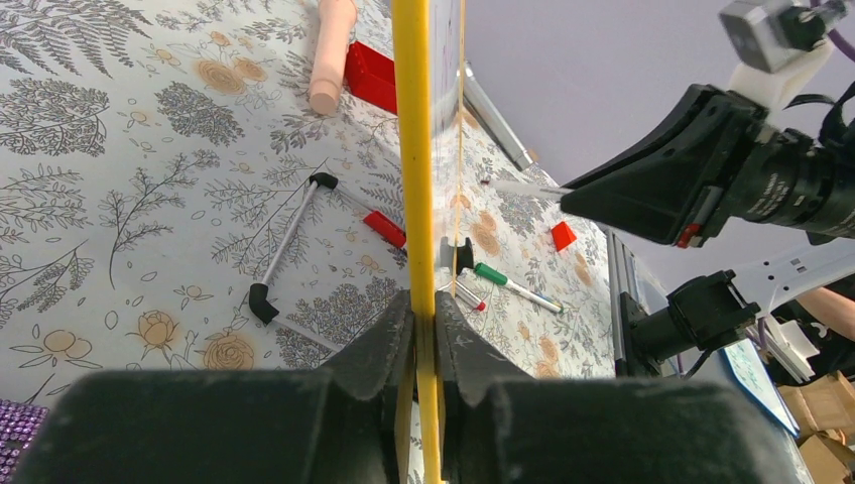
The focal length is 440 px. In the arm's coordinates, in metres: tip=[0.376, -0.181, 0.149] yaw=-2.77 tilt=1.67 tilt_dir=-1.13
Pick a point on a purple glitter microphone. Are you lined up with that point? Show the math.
Purple glitter microphone: at (22, 417)
Spot straight below the gripper: (261, 437)
Error right in the picture: about -0.091 m
Error up in the picture: about -0.029 m, after correcting for the viewing angle (in raw pixels, the point is above the landing spot)
Picture right, in the arm's axes = (cos(yaw), sin(yaw)) = (cos(-2.77), sin(-2.77)) = (-0.932, -0.363)
Picture up, in the arm's axes = (-sin(yaw), cos(yaw)) = (0.363, -0.932)
Move = error right * picture right + error up * picture up = -0.091 * (-0.932, -0.363) + (-0.029) * (0.363, -0.932) = (0.074, 0.060) m
New position = tip + move = (0.376, -0.181) + (0.074, 0.060) = (0.450, -0.121) m
Length of the move = sqrt(0.074^2 + 0.060^2) = 0.095 m
Lined up (within 0.02 m)? 0.095 >= 0.02, so no
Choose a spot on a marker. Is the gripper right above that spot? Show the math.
Marker: at (485, 271)
Spot straight below the gripper: (261, 437)
Error right in the picture: about 0.179 m
Error up in the picture: about 0.218 m
Picture right, in the arm's axes = (cos(yaw), sin(yaw)) = (cos(-2.77), sin(-2.77)) = (-0.932, -0.363)
Picture up, in the arm's axes = (-sin(yaw), cos(yaw)) = (0.363, -0.932)
Move = error right * picture right + error up * picture up = 0.179 * (-0.932, -0.363) + 0.218 * (0.363, -0.932) = (-0.088, -0.268) m
New position = tip + move = (0.376, -0.181) + (-0.088, -0.268) = (0.288, -0.449) m
Length of the move = sqrt((-0.088)^2 + (-0.268)^2) = 0.282 m
Lined up (within 0.02 m)? 0.282 >= 0.02, so no
